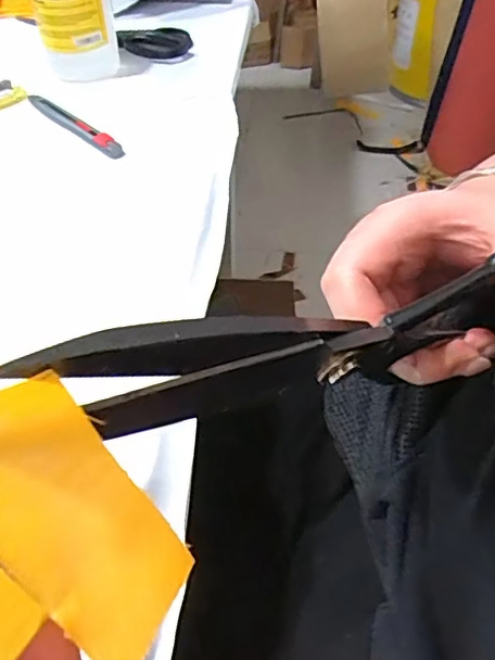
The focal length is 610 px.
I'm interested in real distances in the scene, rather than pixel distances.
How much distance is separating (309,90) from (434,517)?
197.3 centimetres

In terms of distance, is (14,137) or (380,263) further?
(14,137)

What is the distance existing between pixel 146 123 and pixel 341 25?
294 mm

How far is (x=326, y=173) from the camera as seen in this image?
1.89m

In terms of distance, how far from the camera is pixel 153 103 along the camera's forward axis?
0.66 meters

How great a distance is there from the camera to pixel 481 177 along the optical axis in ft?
1.07

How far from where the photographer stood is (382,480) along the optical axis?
13.06 inches

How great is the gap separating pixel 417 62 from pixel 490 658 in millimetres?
1915

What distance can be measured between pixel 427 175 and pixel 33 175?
134.2 centimetres

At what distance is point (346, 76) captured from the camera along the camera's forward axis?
2.725 ft

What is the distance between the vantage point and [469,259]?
274 mm

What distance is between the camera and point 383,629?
12.49 inches

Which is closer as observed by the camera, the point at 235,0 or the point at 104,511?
the point at 104,511

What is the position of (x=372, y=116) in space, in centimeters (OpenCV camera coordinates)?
(39.7, -67.9, 192.1)

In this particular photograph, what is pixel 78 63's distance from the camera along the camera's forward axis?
24.20 inches

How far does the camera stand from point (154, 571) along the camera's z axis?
0.11 meters

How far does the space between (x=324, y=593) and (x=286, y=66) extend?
2.17 m

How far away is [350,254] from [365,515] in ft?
0.51

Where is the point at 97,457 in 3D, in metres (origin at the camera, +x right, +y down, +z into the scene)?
(-0.027, 0.023, 0.111)

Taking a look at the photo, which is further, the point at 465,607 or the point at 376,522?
the point at 376,522

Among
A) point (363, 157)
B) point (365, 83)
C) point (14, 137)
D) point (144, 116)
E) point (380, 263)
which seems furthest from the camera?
point (363, 157)

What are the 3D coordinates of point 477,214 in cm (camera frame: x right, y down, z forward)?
(9.8, -5.0, 26.7)

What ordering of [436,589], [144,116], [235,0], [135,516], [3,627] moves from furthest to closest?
1. [235,0]
2. [144,116]
3. [436,589]
4. [135,516]
5. [3,627]
